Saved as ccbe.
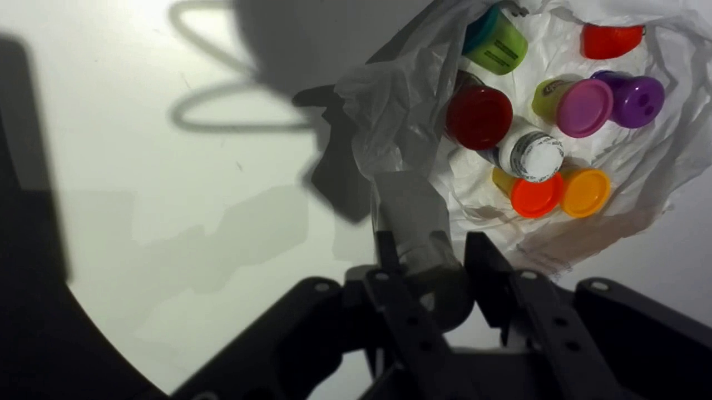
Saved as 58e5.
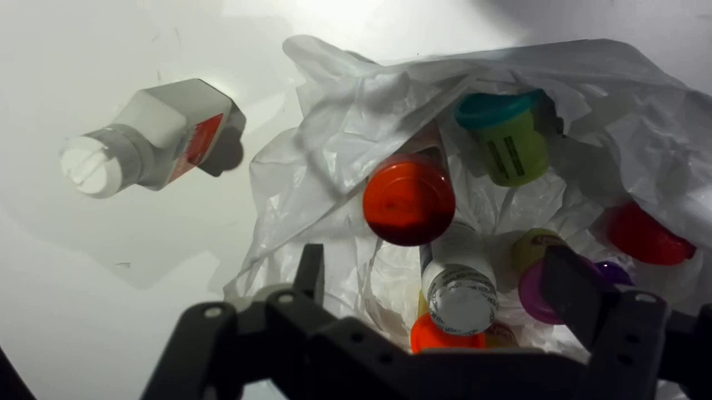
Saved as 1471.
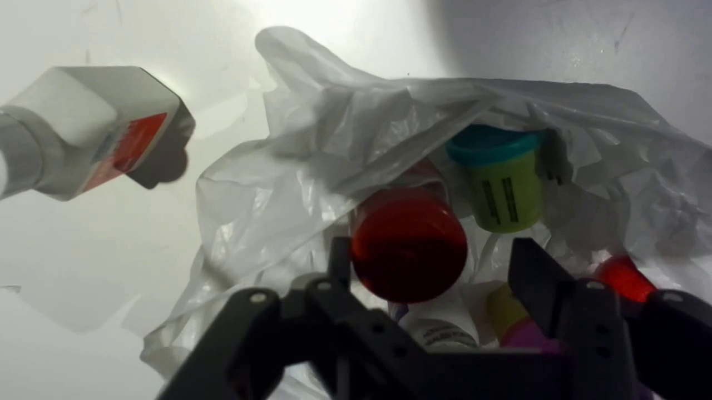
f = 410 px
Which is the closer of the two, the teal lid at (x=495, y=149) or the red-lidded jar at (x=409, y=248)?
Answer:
red-lidded jar
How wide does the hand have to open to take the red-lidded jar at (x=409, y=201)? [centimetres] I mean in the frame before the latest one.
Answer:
4.0
